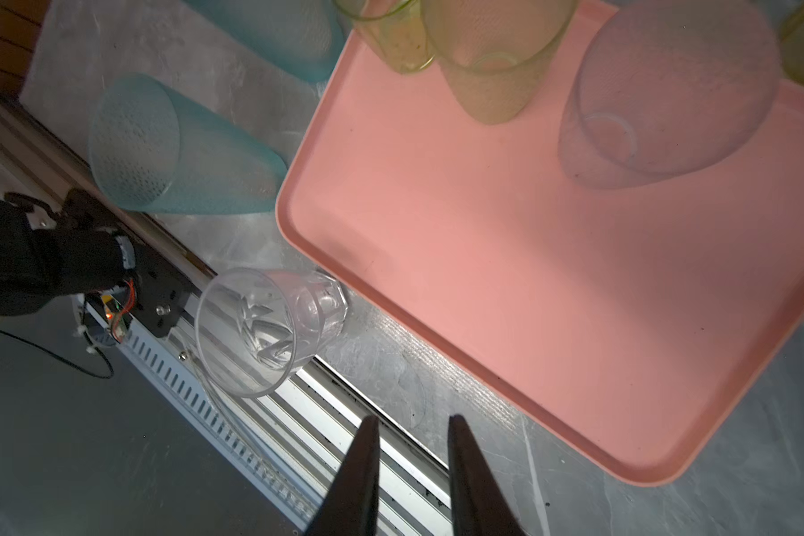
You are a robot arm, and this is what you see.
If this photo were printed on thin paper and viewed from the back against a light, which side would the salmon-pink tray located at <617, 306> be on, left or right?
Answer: Left
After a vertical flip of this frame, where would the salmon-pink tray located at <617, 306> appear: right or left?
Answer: Right
